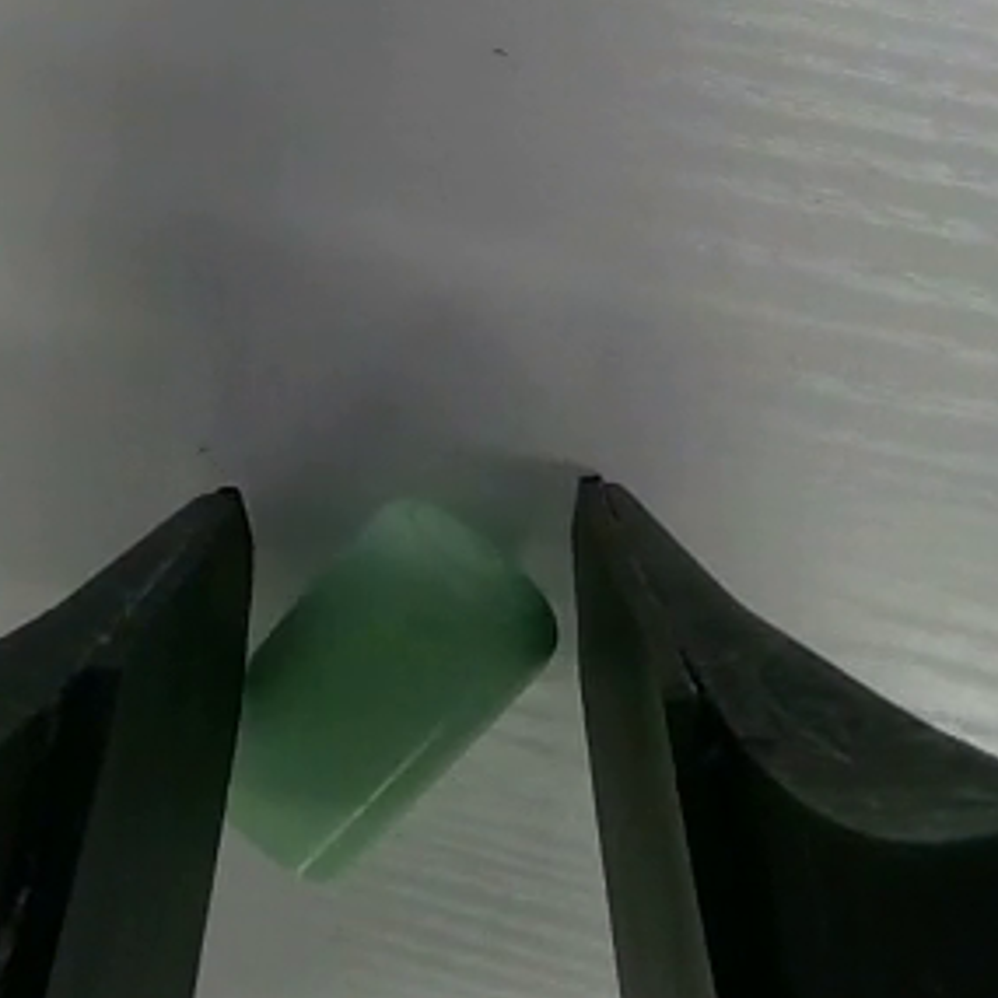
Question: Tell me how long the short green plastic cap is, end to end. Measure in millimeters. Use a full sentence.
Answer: The span of the short green plastic cap along its longest direction is 40 mm.

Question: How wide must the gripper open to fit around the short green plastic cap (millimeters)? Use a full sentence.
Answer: The physical width of the short green plastic cap comes out to 23 mm.

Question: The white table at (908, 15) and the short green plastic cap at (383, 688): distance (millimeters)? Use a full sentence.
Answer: A straight line from the white table to the short green plastic cap would be 85 mm long.

